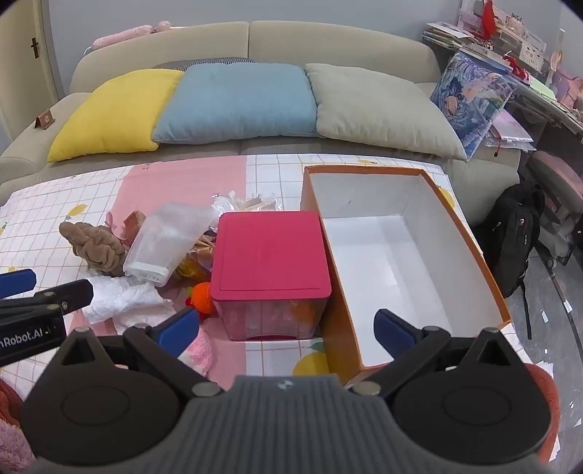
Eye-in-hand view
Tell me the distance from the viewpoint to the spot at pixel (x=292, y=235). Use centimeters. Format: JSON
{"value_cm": 30.5}
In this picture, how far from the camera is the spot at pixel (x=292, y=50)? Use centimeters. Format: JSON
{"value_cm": 101.6}
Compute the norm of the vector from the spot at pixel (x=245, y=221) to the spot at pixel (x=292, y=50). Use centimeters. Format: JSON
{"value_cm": 110.9}
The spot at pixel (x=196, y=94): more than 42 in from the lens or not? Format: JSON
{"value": false}
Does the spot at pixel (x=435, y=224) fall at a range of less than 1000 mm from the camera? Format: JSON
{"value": true}
